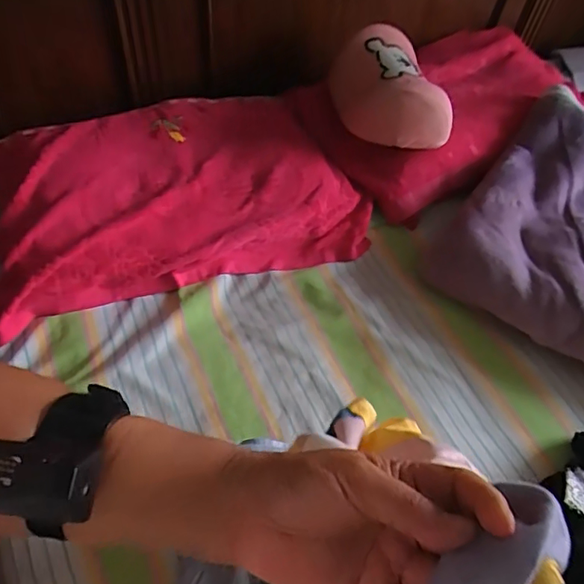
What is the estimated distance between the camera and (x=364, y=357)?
2.692 ft

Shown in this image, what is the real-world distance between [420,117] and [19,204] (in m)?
0.683

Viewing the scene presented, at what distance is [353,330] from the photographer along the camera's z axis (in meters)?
0.845

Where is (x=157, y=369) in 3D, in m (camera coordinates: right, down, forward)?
(-0.200, 0.115, 0.766)

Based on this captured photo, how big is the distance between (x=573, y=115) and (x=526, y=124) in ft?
0.267

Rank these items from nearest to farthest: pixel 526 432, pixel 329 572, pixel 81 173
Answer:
1. pixel 329 572
2. pixel 526 432
3. pixel 81 173

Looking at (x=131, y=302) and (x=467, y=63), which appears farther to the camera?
(x=467, y=63)

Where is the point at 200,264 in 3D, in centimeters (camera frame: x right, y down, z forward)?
(-15.1, -4.5, 85.1)

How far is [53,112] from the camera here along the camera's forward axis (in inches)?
43.75

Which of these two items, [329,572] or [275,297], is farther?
[275,297]

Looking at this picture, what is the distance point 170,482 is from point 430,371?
1.964 ft

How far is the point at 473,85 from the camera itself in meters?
1.159

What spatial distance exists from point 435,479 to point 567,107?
974mm

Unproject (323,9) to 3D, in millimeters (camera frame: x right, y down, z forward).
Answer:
(69, -616, 1127)

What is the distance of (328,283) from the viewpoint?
88.6 centimetres

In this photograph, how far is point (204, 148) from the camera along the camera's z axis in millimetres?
966

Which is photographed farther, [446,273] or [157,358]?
[446,273]

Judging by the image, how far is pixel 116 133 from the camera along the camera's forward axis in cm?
92.3

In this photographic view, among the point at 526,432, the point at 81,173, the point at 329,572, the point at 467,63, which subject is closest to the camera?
the point at 329,572

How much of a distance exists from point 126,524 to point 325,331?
1.959ft

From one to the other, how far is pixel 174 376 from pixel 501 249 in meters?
0.558

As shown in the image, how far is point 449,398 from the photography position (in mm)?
786

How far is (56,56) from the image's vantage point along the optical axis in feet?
2.979
